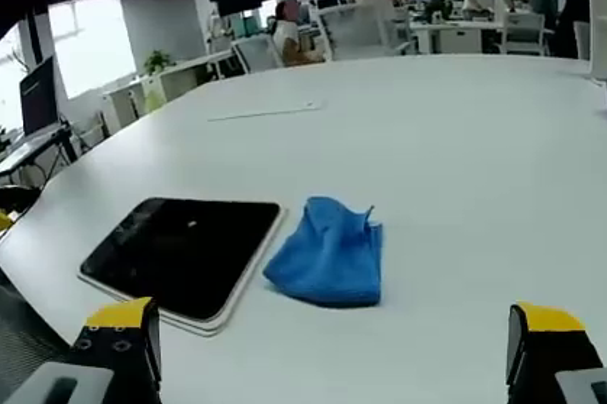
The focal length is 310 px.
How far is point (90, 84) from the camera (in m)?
3.974
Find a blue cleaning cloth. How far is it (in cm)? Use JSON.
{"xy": [328, 264], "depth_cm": 22.2}
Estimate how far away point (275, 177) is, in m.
0.401
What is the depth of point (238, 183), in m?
0.408
